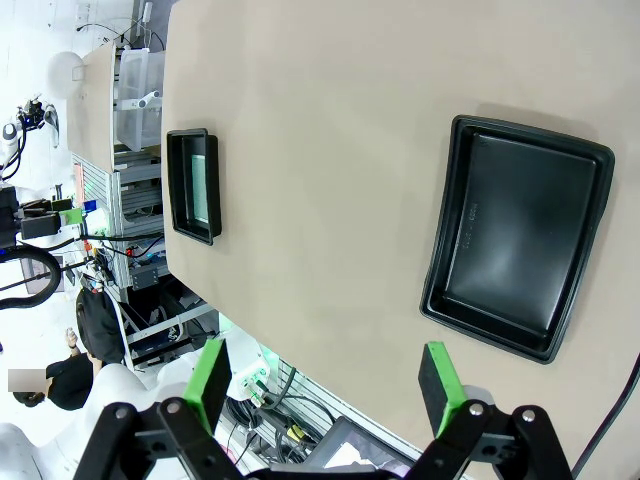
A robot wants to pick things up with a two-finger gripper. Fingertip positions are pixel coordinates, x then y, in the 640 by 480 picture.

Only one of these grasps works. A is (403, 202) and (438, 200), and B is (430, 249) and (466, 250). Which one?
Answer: B

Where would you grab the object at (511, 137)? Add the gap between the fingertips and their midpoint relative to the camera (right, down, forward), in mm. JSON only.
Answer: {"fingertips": [[562, 253], [596, 265]], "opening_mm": 34, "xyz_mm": [219, 8, 244]}

